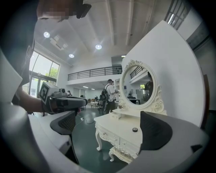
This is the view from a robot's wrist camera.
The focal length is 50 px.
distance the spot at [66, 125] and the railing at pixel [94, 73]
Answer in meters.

About 4.112 meters

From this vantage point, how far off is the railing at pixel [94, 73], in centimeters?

About 388.1 centimeters

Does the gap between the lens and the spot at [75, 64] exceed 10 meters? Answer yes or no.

No

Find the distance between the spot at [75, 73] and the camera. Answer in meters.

About 4.084 meters

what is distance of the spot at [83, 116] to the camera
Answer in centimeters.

About 235.9 centimeters

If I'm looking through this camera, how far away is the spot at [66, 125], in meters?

About 0.062 meters

